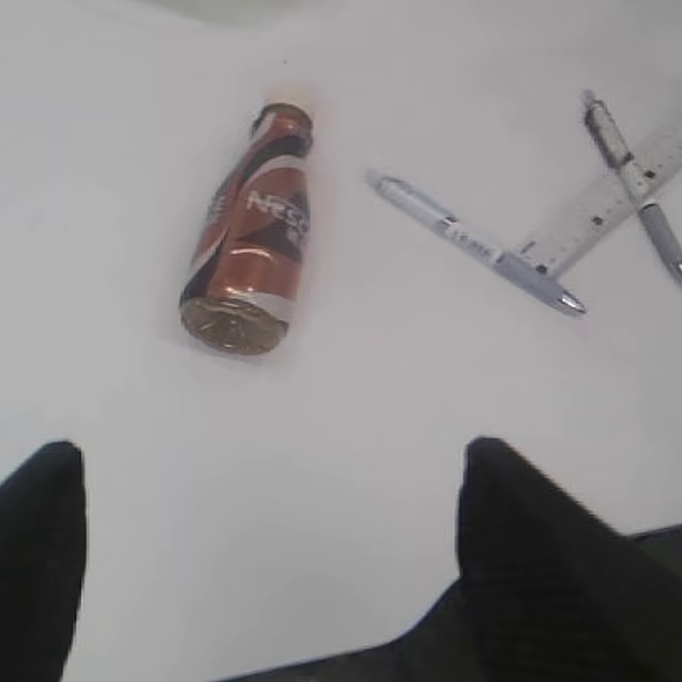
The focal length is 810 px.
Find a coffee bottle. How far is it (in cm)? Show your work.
Location: (253, 229)
Opposite edges: (208, 212), (306, 244)
Apparent size = √((306 − 208)² + (244 − 212)²) = 103 px
True size ≈ 5.5 cm
Depth = focal length × true size / apparent size = 810 × 5.5 / 103 = 43.3 cm
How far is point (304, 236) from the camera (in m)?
0.43
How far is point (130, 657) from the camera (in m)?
0.37
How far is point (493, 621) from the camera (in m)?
0.10
